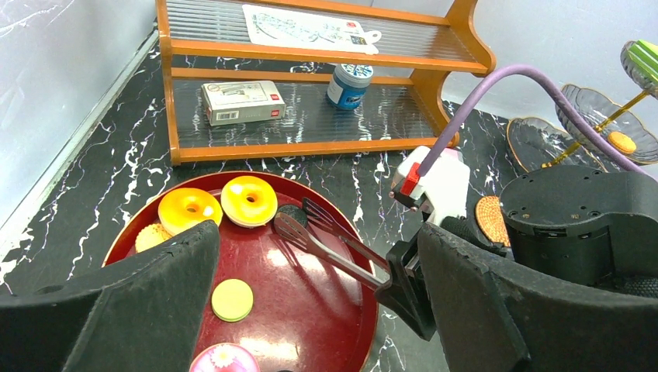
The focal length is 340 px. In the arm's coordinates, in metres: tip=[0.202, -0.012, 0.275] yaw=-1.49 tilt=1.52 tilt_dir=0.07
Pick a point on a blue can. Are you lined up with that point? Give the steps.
Blue can: at (352, 75)
Where the gripper would land if it went straight down: (248, 348)
Offset right in the image ≈ 0.103 m
Offset up in the image ≈ 0.400 m
Image right, in the arm's axes = (cos(yaw), sin(yaw)) = (cos(-1.49), sin(-1.49)) = (0.081, -0.997)
Image up, in the arm's axes = (-sin(yaw), cos(yaw)) = (0.997, 0.081)
Move = offset right * image right + offset up * image up = 0.103 * (0.081, -0.997) + 0.400 * (0.997, 0.081) = (0.407, -0.070) m
New position = tip + move = (0.202, -0.012) + (0.407, -0.070) = (0.609, -0.082) m
Length of the move = sqrt(0.407^2 + (-0.070)^2) = 0.413 m
Lined up (within 0.02 m)? 0.413 >= 0.02, so no
